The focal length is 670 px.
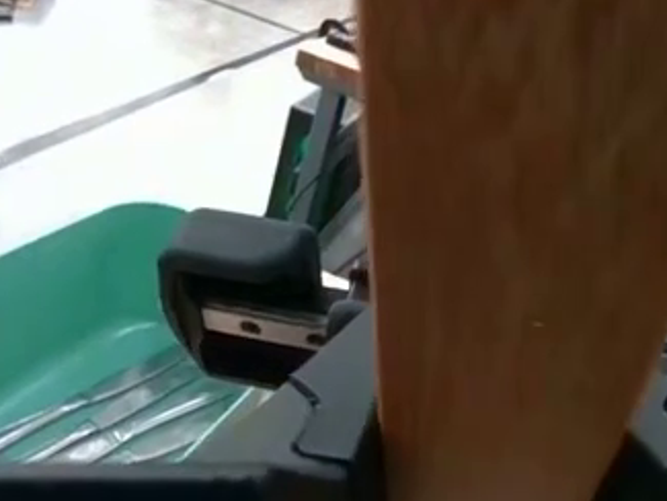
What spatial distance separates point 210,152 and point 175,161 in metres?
0.20

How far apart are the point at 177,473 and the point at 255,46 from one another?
4493mm

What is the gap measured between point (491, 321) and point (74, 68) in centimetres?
364.7

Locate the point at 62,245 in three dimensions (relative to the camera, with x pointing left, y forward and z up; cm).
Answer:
(20.6, 53.3, 0.5)

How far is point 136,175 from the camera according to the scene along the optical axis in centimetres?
267.8

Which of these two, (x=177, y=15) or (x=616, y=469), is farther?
(x=177, y=15)

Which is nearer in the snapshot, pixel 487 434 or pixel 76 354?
pixel 487 434

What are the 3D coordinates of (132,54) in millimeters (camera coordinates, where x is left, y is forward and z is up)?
(1079, 3687, 1066)

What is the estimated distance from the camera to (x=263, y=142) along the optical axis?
321.7cm

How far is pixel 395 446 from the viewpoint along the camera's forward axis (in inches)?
2.81

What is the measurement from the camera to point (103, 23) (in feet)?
13.04

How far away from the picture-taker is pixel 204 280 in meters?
0.20

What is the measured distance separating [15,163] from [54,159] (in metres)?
0.14

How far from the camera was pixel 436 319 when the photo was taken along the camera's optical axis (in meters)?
0.06

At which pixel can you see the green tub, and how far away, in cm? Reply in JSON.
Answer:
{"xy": [11, 343], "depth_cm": 51.5}

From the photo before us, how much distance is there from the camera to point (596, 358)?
0.06 meters

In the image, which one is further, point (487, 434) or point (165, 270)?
point (165, 270)

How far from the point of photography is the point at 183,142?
9.880 ft
